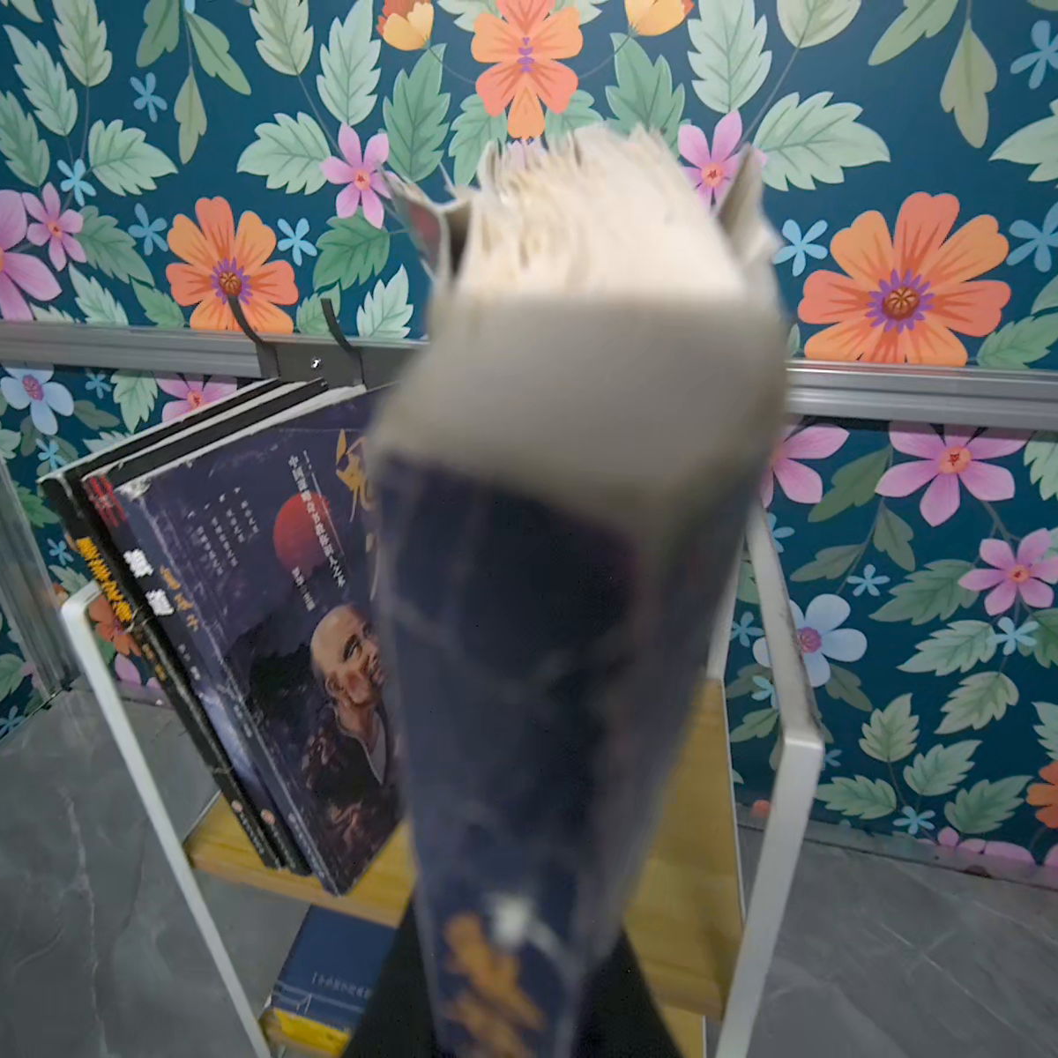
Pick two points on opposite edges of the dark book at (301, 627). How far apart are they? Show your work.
True span: about 21.0 cm
Endpoints: (240, 433), (373, 856)
Span in pixels = sqrt((373 - 240)^2 + (856 - 433)^2) = 443 px
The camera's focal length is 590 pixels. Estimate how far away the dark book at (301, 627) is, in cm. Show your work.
Distance = focal length * true span / span in pixels = 590 * 21.0 / 443 = 28.0 cm
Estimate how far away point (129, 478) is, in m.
0.231
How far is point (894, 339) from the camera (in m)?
0.405
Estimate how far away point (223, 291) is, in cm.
50.4
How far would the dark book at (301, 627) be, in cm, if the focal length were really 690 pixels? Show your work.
Distance = focal length * true span / span in pixels = 690 * 21.0 / 443 = 32.7 cm
